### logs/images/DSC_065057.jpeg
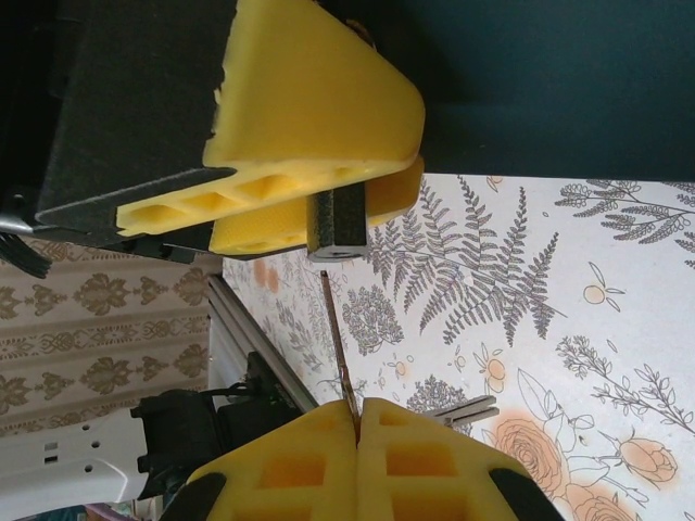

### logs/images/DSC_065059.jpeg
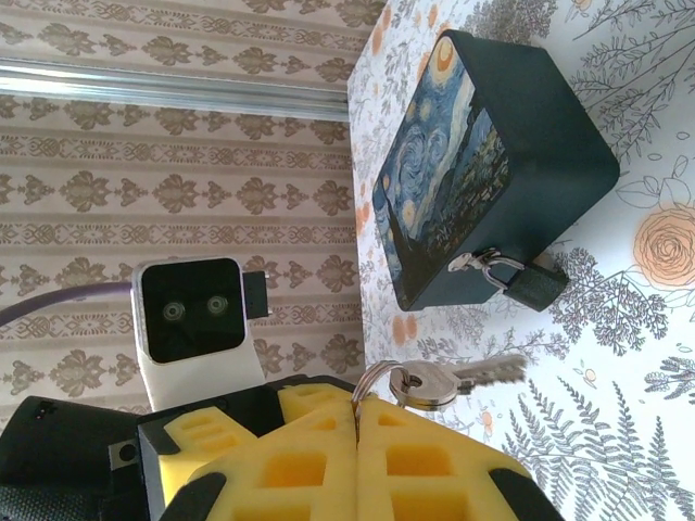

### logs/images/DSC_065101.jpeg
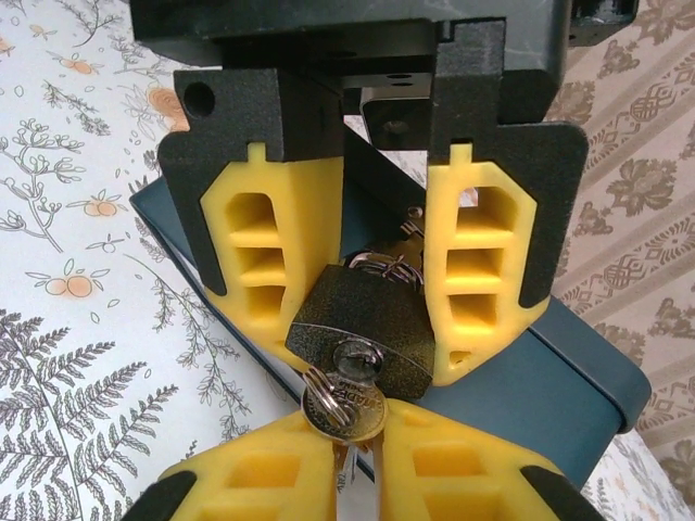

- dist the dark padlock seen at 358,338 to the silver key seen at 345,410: 0.014 m
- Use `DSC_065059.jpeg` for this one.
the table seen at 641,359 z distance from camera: 0.225 m
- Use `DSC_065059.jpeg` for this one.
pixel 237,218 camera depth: 0.734 m
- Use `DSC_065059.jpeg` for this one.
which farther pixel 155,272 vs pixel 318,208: Pixel 318,208
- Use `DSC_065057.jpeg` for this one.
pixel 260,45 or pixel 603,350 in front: Pixel 260,45
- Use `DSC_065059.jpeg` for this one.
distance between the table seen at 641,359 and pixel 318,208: 0.612 m
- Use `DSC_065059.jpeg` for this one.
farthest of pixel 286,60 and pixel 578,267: Pixel 286,60
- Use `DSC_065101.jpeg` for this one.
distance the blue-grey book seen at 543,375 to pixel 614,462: 0.368 m
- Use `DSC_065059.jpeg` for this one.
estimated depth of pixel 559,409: 0.281 m
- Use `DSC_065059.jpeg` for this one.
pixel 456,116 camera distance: 0.258 m
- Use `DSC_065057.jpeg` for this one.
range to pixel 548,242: 0.191 m
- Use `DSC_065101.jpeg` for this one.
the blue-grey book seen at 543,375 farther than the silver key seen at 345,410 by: 0.044 m
